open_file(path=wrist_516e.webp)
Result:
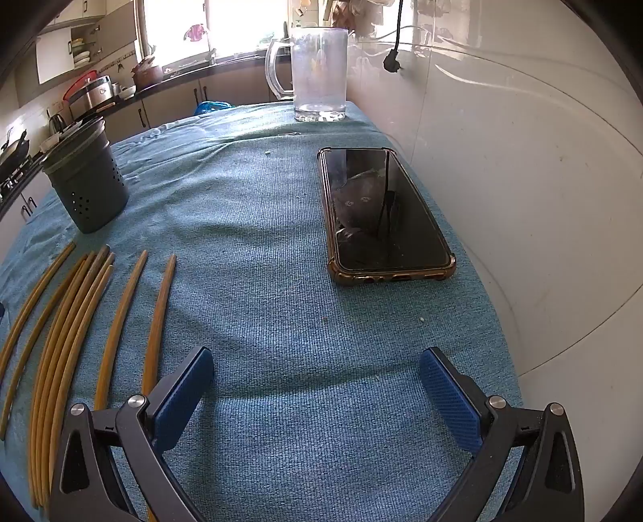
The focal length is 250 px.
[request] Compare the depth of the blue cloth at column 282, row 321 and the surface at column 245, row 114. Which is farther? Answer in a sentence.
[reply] From the camera's viewpoint, the farther of the blue cloth at column 282, row 321 and the surface at column 245, row 114 is the surface at column 245, row 114.
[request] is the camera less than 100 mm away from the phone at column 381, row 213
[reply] no
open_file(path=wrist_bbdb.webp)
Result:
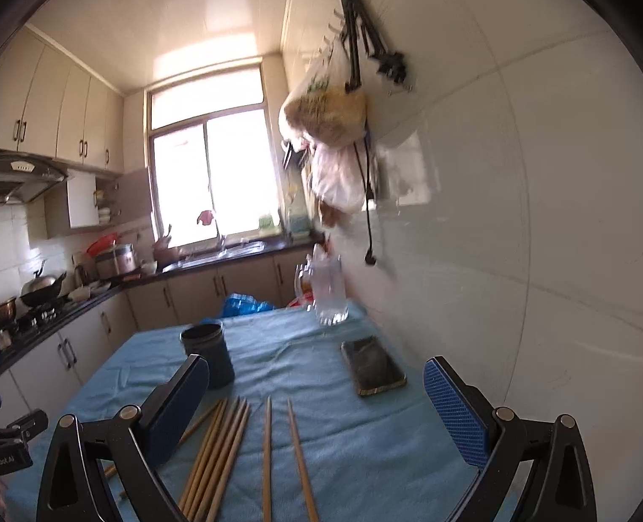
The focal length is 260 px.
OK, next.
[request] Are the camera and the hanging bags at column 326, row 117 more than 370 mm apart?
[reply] yes
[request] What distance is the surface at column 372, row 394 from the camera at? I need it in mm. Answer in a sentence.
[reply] The camera sees the surface at column 372, row 394 at a depth of 345 mm.
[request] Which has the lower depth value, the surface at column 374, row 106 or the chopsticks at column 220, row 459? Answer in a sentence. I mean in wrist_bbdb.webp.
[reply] Of the surface at column 374, row 106 and the chopsticks at column 220, row 459, the one in front from the camera's view is the chopsticks at column 220, row 459.
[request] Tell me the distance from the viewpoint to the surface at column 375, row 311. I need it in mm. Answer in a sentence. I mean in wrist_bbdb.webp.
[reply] The depth of the surface at column 375, row 311 is 928 mm.
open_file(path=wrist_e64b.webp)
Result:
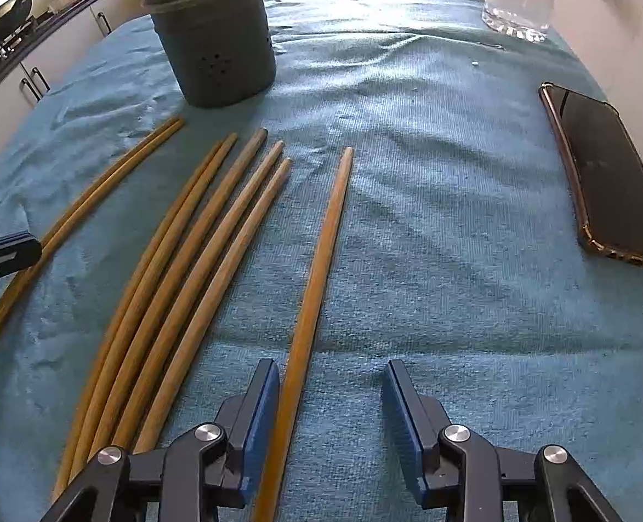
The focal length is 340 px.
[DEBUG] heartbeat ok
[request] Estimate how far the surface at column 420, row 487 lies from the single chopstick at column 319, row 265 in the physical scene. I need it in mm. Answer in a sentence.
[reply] Between the single chopstick at column 319, row 265 and the surface at column 420, row 487, the distance is 103 mm.
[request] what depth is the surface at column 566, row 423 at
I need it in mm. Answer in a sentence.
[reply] The scene depth at the surface at column 566, row 423 is 102 mm.
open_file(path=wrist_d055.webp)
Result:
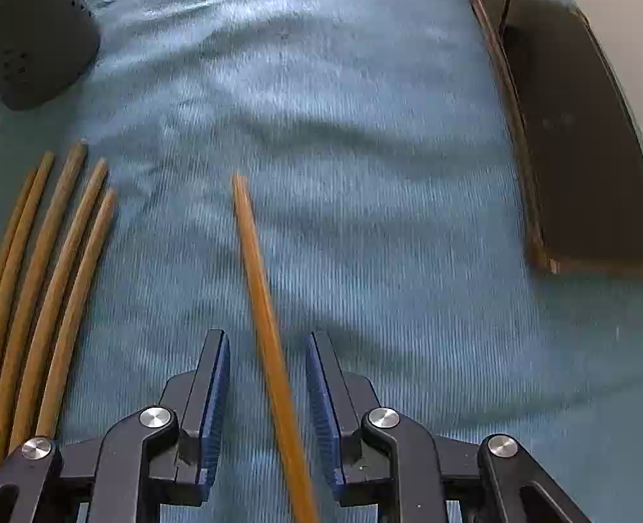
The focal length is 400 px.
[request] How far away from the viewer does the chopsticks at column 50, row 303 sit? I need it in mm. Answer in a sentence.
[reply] The z-distance from the camera to the chopsticks at column 50, row 303 is 128 mm.
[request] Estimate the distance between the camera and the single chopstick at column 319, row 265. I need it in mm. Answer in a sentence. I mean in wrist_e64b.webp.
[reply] Along the camera's viewing axis, the single chopstick at column 319, row 265 is 148 mm out.
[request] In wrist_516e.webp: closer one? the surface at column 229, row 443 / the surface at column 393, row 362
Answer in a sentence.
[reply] Between the surface at column 229, row 443 and the surface at column 393, row 362, the one closer to the camera is the surface at column 229, row 443.
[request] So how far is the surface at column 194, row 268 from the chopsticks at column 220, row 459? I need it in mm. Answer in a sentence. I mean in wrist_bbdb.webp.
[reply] The chopsticks at column 220, row 459 lie at a distance from the surface at column 194, row 268 of about 1482 mm.
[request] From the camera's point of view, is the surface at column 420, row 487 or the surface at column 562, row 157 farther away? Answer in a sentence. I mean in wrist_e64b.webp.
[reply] Measured from the camera, the farther of the surface at column 562, row 157 and the surface at column 420, row 487 is the surface at column 562, row 157.
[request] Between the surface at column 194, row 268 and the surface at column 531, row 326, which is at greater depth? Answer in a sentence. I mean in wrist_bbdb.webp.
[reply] Between the surface at column 194, row 268 and the surface at column 531, row 326, the more distant from the lens is the surface at column 194, row 268.
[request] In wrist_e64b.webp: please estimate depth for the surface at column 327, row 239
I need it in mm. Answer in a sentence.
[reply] The camera sees the surface at column 327, row 239 at a depth of 154 mm.
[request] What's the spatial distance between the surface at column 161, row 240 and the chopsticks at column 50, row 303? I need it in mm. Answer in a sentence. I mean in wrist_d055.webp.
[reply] The chopsticks at column 50, row 303 lie at a distance from the surface at column 161, row 240 of about 54 mm.
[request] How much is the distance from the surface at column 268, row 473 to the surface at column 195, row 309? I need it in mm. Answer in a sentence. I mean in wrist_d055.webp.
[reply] As the crow flies, the surface at column 268, row 473 to the surface at column 195, row 309 is 64 mm.
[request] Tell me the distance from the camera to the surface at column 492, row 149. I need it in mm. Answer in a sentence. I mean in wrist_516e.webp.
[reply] Seen from the camera, the surface at column 492, row 149 lies at a depth of 224 mm.
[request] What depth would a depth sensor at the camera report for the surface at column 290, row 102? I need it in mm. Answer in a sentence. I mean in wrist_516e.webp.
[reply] The camera sees the surface at column 290, row 102 at a depth of 374 mm.
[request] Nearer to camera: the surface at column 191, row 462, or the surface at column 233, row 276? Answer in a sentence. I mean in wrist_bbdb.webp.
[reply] Looking at the surface at column 191, row 462 and the surface at column 233, row 276, what sits nearer the lens is the surface at column 191, row 462.
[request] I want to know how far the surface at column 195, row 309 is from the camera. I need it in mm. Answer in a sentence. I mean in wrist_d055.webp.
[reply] Along the camera's viewing axis, the surface at column 195, row 309 is 134 mm out.
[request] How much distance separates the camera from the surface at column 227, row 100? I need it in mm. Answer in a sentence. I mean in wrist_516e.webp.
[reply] Seen from the camera, the surface at column 227, row 100 lies at a depth of 999 mm.
